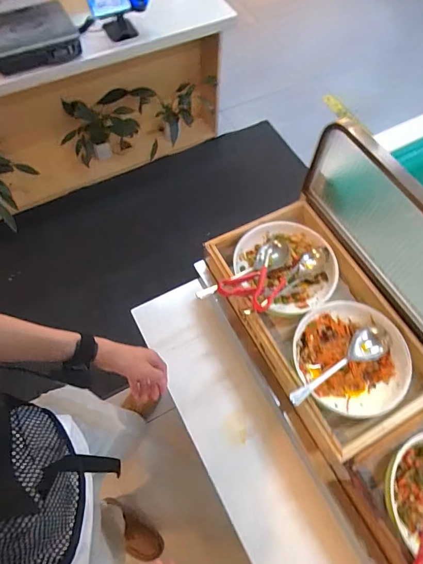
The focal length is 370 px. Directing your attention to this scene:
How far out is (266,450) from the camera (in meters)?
0.89

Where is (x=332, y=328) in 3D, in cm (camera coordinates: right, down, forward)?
(28.3, 10.8, 86.7)

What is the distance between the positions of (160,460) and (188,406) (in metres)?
0.80

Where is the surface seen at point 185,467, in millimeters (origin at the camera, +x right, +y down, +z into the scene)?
(-109, 781, 1556)

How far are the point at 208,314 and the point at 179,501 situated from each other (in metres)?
0.94

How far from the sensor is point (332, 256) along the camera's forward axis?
0.91 meters

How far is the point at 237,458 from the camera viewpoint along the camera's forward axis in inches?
35.15

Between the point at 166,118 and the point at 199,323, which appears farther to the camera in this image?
the point at 166,118

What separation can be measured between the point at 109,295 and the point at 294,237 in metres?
1.62

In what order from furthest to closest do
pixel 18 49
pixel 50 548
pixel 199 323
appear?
1. pixel 18 49
2. pixel 199 323
3. pixel 50 548

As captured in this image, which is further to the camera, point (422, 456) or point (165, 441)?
point (165, 441)

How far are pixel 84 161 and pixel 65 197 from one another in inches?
12.80

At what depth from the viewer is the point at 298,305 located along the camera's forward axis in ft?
2.93

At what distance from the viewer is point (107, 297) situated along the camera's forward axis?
233.3 centimetres

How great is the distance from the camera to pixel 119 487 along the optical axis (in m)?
1.56

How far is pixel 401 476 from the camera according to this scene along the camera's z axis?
0.72m

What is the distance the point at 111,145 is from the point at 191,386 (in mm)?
1869

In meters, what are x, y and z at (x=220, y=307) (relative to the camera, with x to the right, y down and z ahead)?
(0.023, 0.065, 0.943)

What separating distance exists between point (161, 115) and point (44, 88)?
66.4cm

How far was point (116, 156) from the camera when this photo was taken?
242.4cm

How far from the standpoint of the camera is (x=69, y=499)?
49.6 centimetres

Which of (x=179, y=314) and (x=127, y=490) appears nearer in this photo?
(x=179, y=314)

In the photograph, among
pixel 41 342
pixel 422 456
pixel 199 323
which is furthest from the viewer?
pixel 199 323
